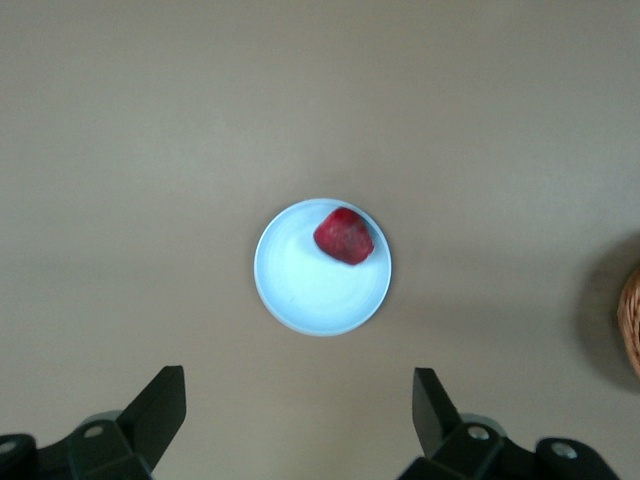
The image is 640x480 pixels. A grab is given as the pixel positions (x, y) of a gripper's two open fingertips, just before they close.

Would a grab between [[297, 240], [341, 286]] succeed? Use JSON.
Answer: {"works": false, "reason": "misses"}

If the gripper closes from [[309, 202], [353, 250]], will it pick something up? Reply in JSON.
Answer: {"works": false, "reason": "finger_hits_object"}

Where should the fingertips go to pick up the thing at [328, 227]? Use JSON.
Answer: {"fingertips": [[323, 259], [366, 215]]}

